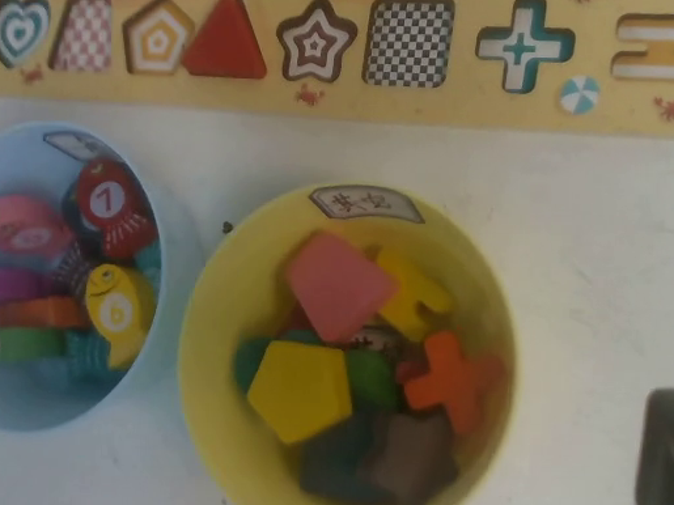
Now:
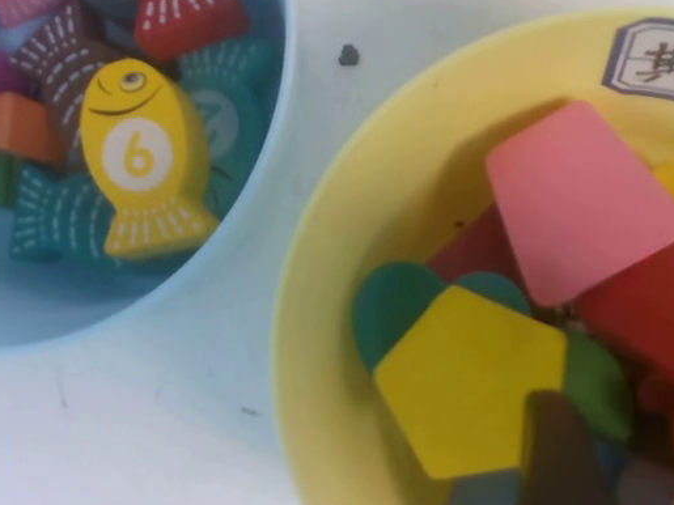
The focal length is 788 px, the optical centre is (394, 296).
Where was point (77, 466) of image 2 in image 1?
[128, 497]
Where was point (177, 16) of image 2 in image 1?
[121, 237]
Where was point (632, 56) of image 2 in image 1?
[328, 204]
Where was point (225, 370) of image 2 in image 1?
hidden
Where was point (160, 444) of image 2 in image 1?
[169, 473]
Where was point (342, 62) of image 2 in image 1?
[224, 231]
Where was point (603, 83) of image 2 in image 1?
[329, 217]
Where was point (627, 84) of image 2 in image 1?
[341, 215]
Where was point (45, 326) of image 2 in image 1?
[81, 411]
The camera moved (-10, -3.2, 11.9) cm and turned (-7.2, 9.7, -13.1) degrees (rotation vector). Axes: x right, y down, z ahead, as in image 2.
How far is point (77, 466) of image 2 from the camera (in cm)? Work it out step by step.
Match in image 1: (128, 497)
Lens distortion: small
Without the rotation = (128, 497) rotated by (7.2, -9.7, 13.1) degrees = (-54, 322)
Disparity in y = 322 - 466 = -144 px
Pixels from centre = 322 - 296 = 26 px
Depth = (focal length * move down - pixels from centre * move ahead) / disparity = (788 * (-3.2) - 26 * 11.9) / (-144) = (-2521.6 - 309.4) / (-144) = -2831 / (-144) = 19.7 cm
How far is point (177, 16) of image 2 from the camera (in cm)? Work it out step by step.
Match in image 1: (121, 237)
Lens distortion: small
Without the rotation = (121, 237) rotated by (7.2, -9.7, 13.1) degrees = (-12, 45)
Disparity in x = -12 - 177 = -189 px
Pixels from centre = -12 - 394 = -406 px
Depth = (focal length * move right - pixels from centre * move ahead) / disparity = (788 * (-10) - (-406) * 11.9) / (-189) = (-7880 - (-4831.4)) / (-189) = -3048.6 / (-189) = 16.1 cm
